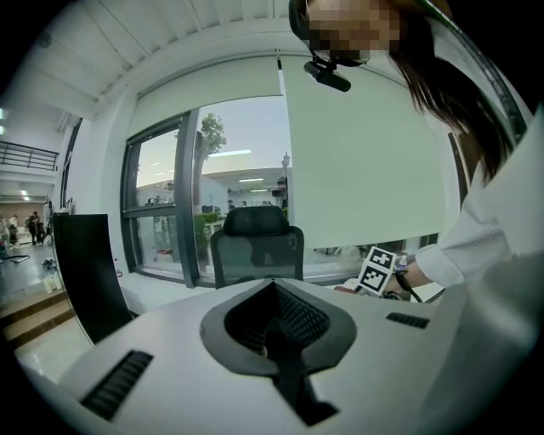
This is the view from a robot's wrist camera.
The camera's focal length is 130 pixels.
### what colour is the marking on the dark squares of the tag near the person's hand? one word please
white

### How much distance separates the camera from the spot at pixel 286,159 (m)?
Around 0.880 m.

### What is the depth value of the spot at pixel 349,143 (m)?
Around 0.772 m.

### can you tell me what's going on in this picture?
a fisheye view across a white table in a bright office, with a person in a white top leaning in on the right and an empty office chair by the windows.

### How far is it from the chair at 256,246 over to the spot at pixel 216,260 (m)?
Around 0.228 m.

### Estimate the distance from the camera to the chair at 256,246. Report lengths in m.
Around 0.685 m.

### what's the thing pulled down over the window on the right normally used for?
it's a roller blind, used to block out sunlight and give privacy.

